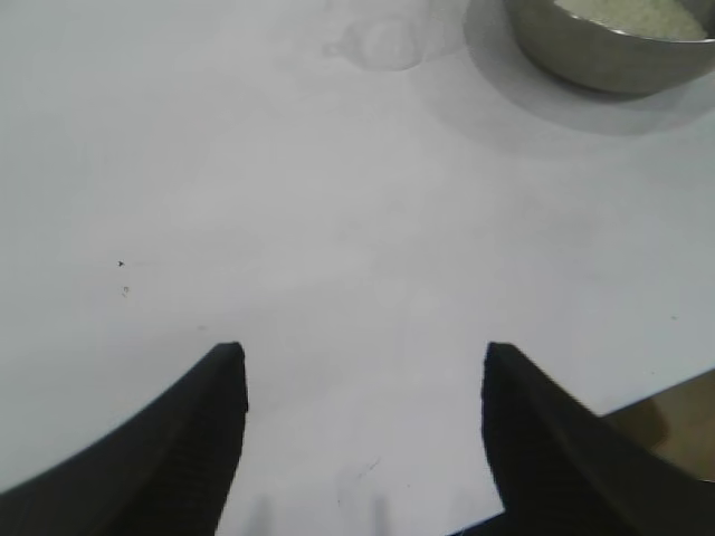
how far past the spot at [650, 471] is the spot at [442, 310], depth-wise 26.0 cm
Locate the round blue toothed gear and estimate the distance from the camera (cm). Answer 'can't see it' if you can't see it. can't see it
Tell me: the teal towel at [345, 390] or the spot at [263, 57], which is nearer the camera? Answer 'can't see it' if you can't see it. can't see it
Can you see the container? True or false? true
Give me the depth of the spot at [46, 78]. 42.5 cm
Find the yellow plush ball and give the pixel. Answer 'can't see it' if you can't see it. can't see it
